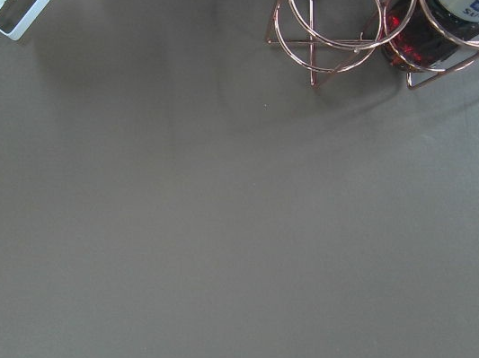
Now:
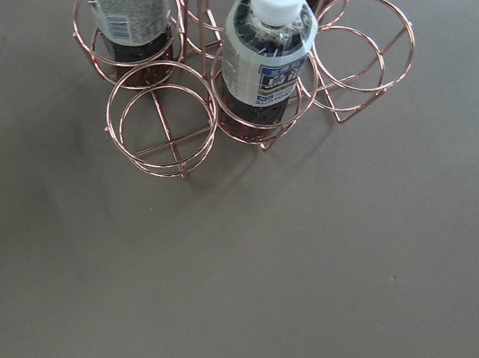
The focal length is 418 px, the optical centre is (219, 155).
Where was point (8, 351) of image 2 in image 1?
[76, 192]
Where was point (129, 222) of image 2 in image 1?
[239, 111]
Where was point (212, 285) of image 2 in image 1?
[302, 207]
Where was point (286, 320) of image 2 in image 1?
[366, 272]
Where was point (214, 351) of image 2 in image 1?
[280, 273]
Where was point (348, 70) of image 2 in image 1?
out of view
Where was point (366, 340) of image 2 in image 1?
[442, 325]
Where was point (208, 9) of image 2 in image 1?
out of view
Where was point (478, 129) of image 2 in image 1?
out of view
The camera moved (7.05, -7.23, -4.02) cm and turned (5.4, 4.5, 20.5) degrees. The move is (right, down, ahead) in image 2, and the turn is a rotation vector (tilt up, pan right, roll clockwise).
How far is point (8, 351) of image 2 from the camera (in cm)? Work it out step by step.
In image 1: (76, 192)
Lens distortion: small
Corrected for the turn = (76, 192) rotated by (-5.4, -4.5, -20.5) degrees = (66, 289)
Shift in y = 289 − 351 = -62 px
Pixels from centre = 289 − 155 = 134 px
Depth = (focal length × move down − pixels from centre × move ahead) / shift = (418 × (-7.23) − 134 × (-4.02)) / (-62) = (-3022.14 − (-538.68)) / (-62) = -2483.46 / (-62) = 40.1 cm
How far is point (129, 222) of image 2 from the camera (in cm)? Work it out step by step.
In image 1: (239, 111)
Lens distortion: small
Corrected for the turn = (239, 111) rotated by (-5.4, -4.5, -20.5) degrees = (197, 151)
Shift in y = 151 − 222 = -71 px
Pixels from centre = 151 − 155 = -4 px
Depth = (focal length × move down − pixels from centre × move ahead) / shift = (418 × (-7.23) − (-4) × (-4.02)) / (-71) = (-3022.14 − 16.08) / (-71) = -3038.22 / (-71) = 42.8 cm
